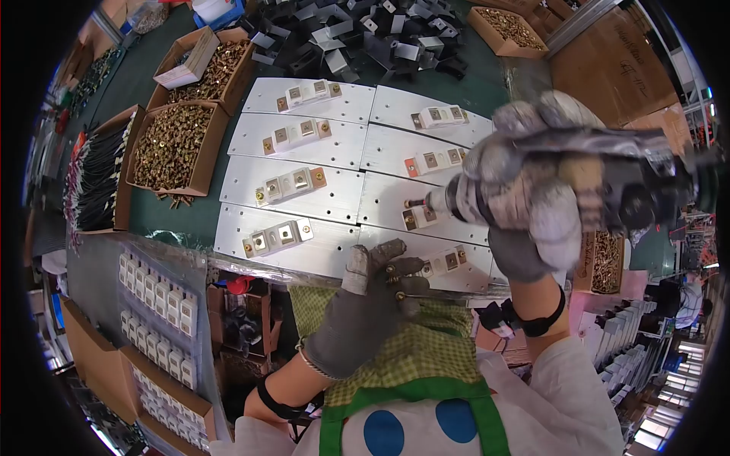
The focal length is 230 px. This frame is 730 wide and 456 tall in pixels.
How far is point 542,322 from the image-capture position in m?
0.210

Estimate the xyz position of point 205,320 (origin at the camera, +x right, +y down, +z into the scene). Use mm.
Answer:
(-281, 150, 282)

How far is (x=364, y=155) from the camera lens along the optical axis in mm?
288

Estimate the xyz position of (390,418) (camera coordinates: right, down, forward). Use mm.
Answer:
(11, 183, 169)

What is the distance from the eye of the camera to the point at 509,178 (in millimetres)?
95

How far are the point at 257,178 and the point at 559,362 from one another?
0.437 metres

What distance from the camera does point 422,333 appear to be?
11.37 inches

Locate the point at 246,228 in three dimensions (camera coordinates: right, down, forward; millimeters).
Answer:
(-167, 1, 263)

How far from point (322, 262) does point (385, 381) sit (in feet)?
0.529

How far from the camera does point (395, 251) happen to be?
0.247m

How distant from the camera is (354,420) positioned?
0.169 m

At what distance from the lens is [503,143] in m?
0.096

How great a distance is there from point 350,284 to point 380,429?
144 mm

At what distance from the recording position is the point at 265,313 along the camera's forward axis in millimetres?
680

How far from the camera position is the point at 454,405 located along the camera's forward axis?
0.165m
